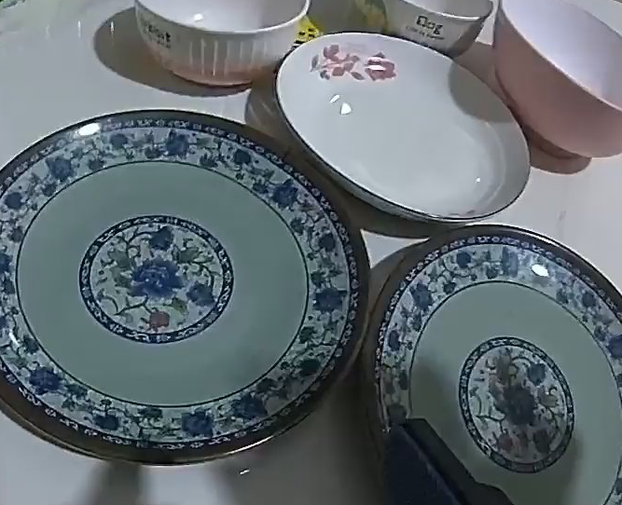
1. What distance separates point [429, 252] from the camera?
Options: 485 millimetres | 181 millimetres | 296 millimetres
296 millimetres
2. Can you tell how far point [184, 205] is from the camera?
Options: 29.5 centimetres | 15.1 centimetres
29.5 centimetres
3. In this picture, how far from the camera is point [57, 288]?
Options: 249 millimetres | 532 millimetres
249 millimetres
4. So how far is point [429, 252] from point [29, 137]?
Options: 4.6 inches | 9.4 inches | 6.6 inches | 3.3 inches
9.4 inches
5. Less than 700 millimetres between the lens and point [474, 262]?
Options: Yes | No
Yes
